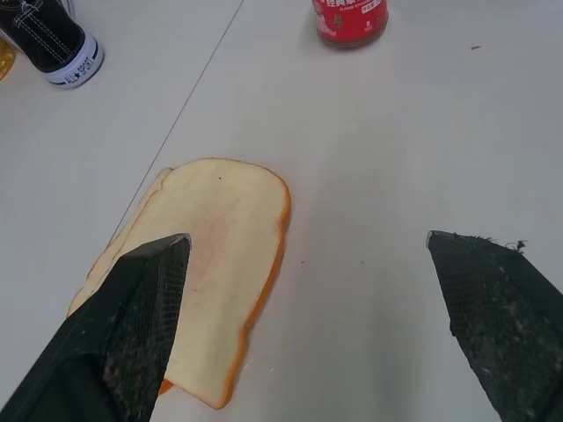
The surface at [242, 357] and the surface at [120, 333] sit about 15.1 centimeters from each other.
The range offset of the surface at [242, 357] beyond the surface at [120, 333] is 13.8 centimeters.
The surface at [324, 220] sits 22.2 centimeters from the camera.
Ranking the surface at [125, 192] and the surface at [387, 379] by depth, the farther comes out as the surface at [125, 192].
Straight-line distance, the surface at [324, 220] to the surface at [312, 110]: 9.2 centimeters.
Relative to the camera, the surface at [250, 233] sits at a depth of 21.9 centimeters.
